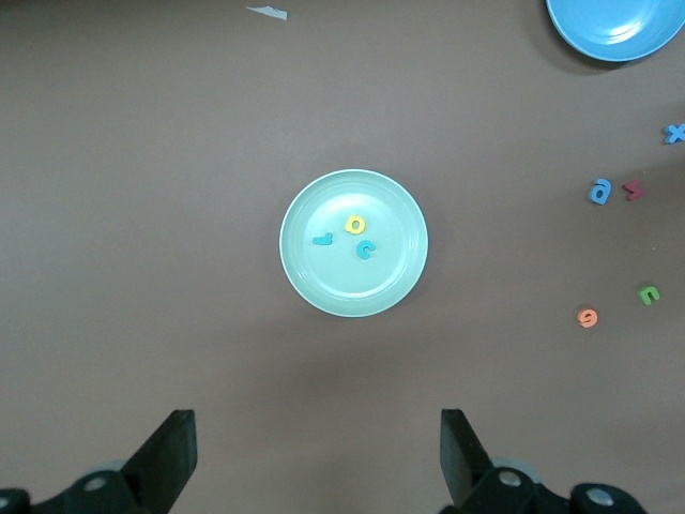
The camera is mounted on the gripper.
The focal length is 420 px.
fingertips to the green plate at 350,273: 0.41 m.
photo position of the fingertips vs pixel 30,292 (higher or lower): Lower.
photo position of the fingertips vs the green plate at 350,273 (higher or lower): Lower.
